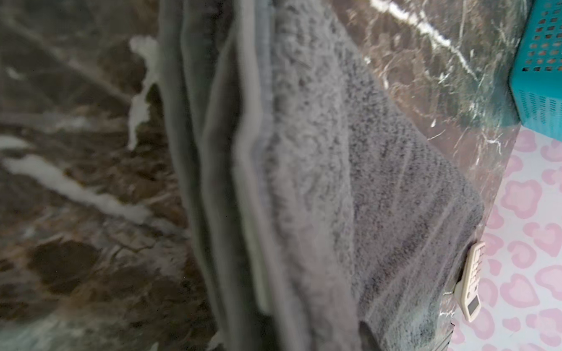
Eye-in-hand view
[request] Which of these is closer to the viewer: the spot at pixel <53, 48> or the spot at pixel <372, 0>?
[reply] spot at pixel <53, 48>
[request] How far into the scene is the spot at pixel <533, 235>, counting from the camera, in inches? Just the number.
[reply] 23.6
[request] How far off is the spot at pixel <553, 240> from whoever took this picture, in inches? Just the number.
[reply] 22.6
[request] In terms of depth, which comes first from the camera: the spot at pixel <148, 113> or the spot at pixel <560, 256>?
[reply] spot at pixel <148, 113>
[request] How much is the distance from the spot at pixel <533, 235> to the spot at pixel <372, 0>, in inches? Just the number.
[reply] 29.3
